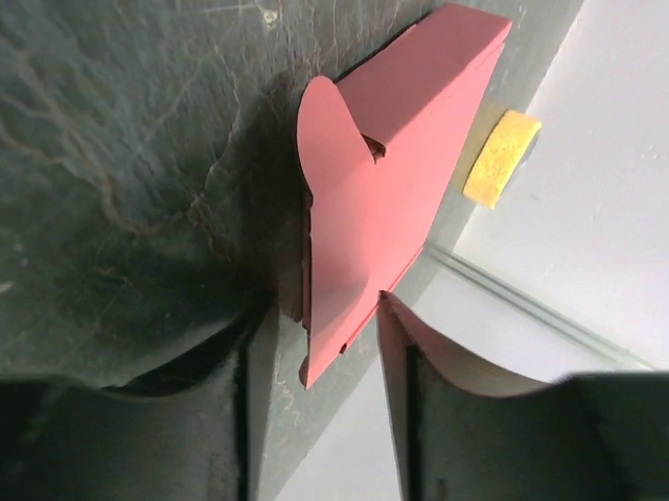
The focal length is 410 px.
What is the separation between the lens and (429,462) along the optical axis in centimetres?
7.2

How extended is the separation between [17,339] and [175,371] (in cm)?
2.7

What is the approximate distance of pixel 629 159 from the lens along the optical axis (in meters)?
0.59

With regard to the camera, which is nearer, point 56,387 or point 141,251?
point 56,387

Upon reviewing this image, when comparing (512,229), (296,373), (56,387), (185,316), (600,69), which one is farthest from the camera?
(512,229)

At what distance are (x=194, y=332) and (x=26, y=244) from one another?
0.06 metres

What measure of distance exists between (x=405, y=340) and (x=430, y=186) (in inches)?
3.15

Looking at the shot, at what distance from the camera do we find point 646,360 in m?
0.76

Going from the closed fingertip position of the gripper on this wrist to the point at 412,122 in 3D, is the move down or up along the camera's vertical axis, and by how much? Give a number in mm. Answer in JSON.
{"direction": "up", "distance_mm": 50}

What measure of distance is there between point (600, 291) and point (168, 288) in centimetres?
82.1

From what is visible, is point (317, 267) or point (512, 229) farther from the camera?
point (512, 229)

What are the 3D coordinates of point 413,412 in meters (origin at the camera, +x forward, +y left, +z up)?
(0.081, -0.016, -0.032)

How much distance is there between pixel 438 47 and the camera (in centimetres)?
12.1

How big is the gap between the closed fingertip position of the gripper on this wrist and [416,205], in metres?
0.05

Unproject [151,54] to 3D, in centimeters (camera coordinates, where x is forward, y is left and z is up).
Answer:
(6.3, 2.8, 3.0)

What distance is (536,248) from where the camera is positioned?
2.475ft

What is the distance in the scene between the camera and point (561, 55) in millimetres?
560

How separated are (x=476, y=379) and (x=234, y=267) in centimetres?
7.4

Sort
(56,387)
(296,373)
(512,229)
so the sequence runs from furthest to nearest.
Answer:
(512,229) → (296,373) → (56,387)

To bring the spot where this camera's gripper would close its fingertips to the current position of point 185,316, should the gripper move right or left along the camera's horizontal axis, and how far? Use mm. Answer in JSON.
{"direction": "left", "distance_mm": 38}

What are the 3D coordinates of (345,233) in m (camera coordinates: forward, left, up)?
(0.105, -0.003, 0.005)

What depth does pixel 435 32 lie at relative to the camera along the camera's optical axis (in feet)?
0.41

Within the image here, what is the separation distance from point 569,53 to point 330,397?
1.806 ft

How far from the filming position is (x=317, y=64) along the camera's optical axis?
101mm

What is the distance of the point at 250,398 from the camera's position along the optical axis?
0.09 metres

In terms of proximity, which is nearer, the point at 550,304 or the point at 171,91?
the point at 171,91

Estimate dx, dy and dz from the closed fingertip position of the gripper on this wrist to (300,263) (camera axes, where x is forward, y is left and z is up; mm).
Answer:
(13, 10, 13)
